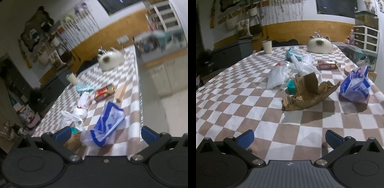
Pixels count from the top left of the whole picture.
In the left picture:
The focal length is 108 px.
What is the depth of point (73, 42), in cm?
155.6
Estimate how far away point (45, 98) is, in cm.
195.2
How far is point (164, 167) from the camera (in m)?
0.042
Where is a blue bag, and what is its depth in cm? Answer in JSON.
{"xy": [109, 123], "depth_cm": 25.0}
